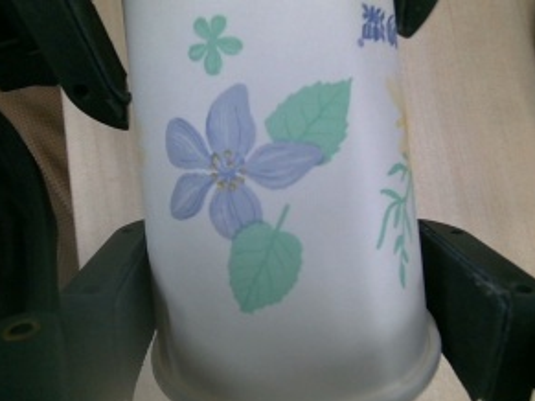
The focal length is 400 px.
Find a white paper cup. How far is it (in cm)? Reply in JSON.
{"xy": [298, 348], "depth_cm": 5.7}
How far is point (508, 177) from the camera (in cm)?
14.6
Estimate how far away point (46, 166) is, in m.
0.245
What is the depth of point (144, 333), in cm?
7.4
